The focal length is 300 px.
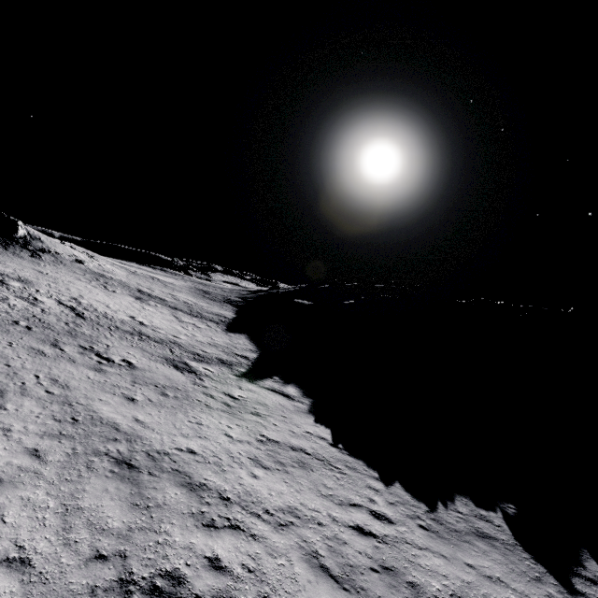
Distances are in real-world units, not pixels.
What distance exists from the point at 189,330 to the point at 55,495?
21154 millimetres

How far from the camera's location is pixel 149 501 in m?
7.61

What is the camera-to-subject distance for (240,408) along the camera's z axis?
575 inches

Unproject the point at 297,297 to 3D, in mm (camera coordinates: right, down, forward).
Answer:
(-281, -281, 59875)

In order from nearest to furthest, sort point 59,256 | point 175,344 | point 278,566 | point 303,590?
point 303,590 → point 278,566 → point 175,344 → point 59,256

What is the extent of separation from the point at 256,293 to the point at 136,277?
1087 inches

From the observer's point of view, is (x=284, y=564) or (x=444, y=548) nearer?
(x=284, y=564)

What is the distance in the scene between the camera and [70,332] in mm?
17375

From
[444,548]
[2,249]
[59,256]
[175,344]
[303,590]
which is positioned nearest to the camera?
[303,590]

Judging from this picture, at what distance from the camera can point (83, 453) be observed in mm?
8594

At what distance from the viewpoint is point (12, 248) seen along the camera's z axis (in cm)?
3488

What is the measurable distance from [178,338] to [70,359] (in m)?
9.70

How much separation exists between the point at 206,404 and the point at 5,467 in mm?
7291

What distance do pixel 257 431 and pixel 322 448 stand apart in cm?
286

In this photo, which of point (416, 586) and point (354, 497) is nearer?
point (416, 586)

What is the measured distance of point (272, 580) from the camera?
21.0ft

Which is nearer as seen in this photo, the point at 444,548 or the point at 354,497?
the point at 444,548

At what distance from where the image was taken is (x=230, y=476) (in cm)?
934

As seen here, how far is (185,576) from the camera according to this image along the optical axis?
6000mm

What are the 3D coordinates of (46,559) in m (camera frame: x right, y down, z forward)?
(-4.79, 4.94, 5.67)

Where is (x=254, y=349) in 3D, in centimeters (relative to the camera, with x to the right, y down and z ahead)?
(-410, 471, 2764)

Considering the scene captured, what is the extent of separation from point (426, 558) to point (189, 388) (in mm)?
11743

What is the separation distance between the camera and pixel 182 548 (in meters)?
6.58
